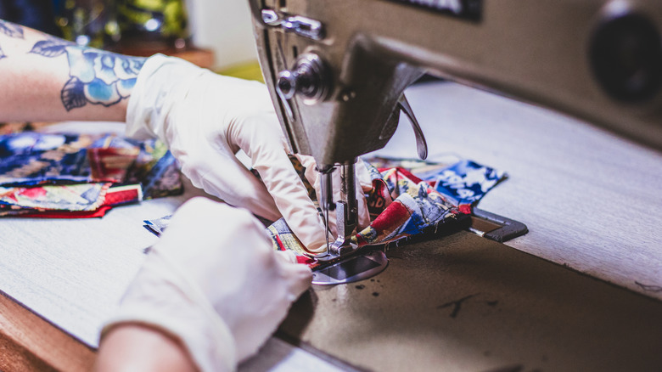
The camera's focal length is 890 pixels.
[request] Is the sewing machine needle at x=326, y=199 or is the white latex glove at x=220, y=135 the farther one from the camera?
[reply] Looks like the white latex glove.
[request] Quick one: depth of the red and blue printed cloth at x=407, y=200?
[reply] That's 0.505 m.
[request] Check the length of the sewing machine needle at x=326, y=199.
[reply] About 0.042 m, I think.
